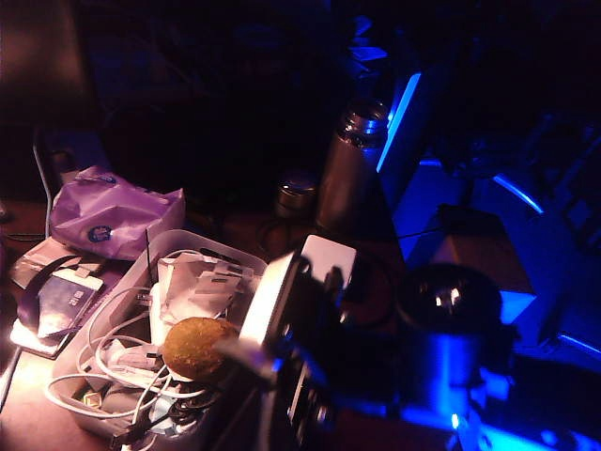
the spot at x=16, y=79 vs the spot at x=74, y=410, which is further away
Format: JSON Answer: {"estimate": "spot at x=16, y=79"}
the spot at x=272, y=174 vs the spot at x=302, y=23, which is further away
Format: JSON Answer: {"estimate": "spot at x=302, y=23"}
the spot at x=572, y=178 vs the spot at x=454, y=398, which is further away
Format: JSON Answer: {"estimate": "spot at x=572, y=178"}
Tell me the distance between the camera and the spot at x=462, y=355. Report lengths in centimeters. A rough figure will do. Format: JSON Answer: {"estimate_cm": 25}
What is the true 3D distance from the spot at x=74, y=410 to the spot at x=572, y=178 in centimeters? A rough figure will do. Format: JSON Answer: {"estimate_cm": 208}
